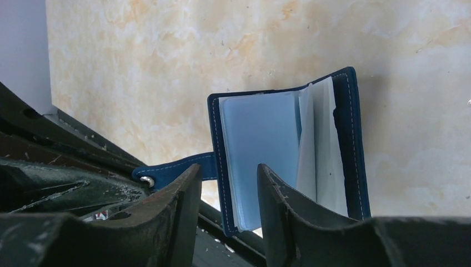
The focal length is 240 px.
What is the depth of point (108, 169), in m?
0.145
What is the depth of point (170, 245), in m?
0.072
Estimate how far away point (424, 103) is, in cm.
14.8
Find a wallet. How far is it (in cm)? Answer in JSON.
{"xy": [290, 129], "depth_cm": 17.5}
